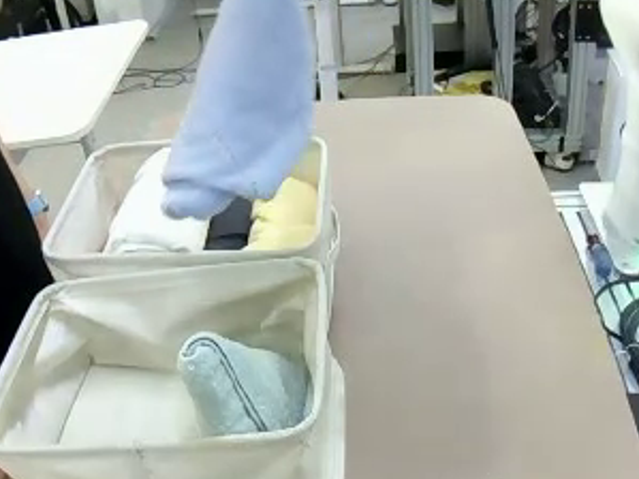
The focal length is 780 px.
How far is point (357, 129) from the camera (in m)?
1.148
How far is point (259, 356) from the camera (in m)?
0.596
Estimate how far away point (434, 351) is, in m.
0.773
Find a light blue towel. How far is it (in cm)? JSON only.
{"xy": [240, 142], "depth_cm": 53.2}
